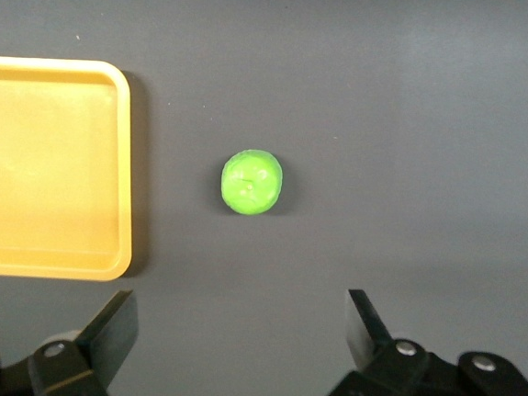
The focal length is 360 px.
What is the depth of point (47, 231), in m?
0.465
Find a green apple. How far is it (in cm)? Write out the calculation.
Position in the image: (252, 173)
Edges: (252, 150), (252, 214)
Size in the image = 214 − 150 = 64 px
Physical size ≈ 7.1 cm
Distance from the camera = focal length × physical size ÷ size in the image = 360 × 7.1 ÷ 64 = 39.9 cm
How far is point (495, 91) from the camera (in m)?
0.428
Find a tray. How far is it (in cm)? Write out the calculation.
Position in the image: (46, 122)
Edges: (46, 59), (46, 277)
Size in the image = 277 − 59 = 218 px
Physical size ≈ 26.8 cm
Distance from the camera = focal length × physical size ÷ size in the image = 360 × 26.8 ÷ 218 = 44.3 cm
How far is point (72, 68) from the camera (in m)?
0.406
